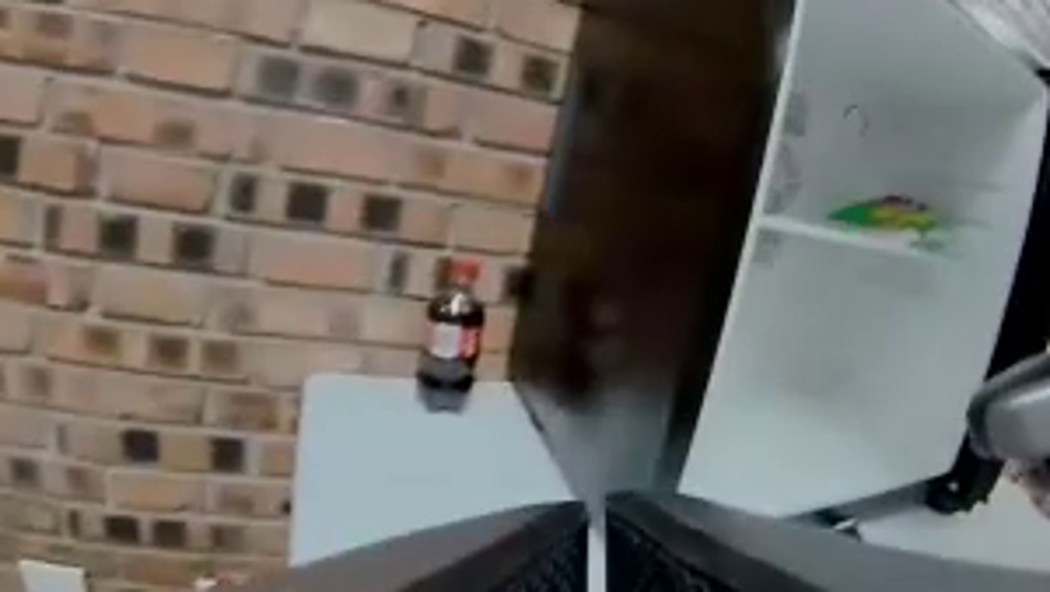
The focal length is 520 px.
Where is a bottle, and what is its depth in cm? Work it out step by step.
Location: (453, 320)
Endpoints: (440, 406), (465, 261)
Apparent size = √((465 - 440)² + (406 - 261)²) = 147 px
Physical size ≈ 14.6 cm
Depth = focal length · physical size / apparent size = 520 · 14.6 / 147 = 51.6 cm
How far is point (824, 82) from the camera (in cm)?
55.1
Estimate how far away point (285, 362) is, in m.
0.511
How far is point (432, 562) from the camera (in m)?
0.077
